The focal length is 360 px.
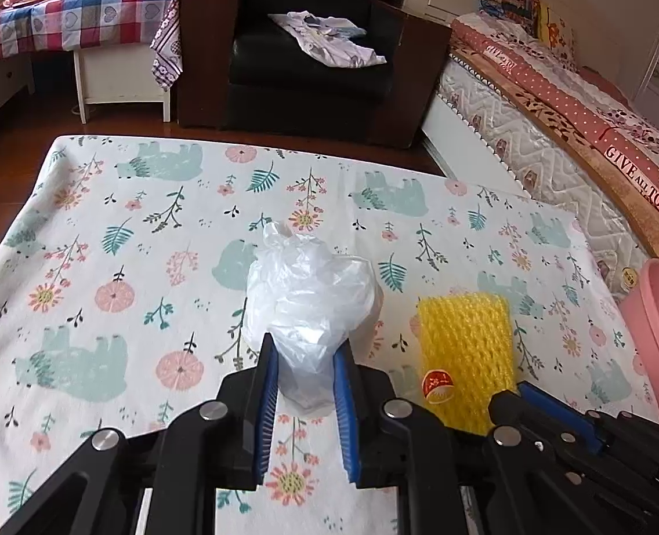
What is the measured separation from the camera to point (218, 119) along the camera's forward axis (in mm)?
1137

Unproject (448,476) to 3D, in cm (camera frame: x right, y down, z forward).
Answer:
(2.4, 4.1, 5.9)

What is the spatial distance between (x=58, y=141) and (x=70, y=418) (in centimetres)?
22.9

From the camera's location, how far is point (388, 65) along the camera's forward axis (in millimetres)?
1078

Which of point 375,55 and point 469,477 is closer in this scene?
point 469,477

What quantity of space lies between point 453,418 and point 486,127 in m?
1.02

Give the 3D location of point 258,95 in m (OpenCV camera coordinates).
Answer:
(-0.233, -0.577, 1.084)

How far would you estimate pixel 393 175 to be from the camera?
285 mm

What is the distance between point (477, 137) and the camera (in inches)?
39.38

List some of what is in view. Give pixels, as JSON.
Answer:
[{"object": "crumpled clear plastic bag", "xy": [310, 301]}]

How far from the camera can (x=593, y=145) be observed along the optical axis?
62.3 cm

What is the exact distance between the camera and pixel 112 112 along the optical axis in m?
1.15

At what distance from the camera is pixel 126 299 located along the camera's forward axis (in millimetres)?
171

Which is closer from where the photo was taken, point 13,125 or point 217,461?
point 217,461

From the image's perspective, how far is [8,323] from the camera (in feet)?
0.44

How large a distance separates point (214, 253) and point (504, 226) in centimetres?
24.7

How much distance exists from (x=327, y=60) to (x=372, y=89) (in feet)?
0.63

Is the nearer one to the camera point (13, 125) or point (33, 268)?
point (33, 268)
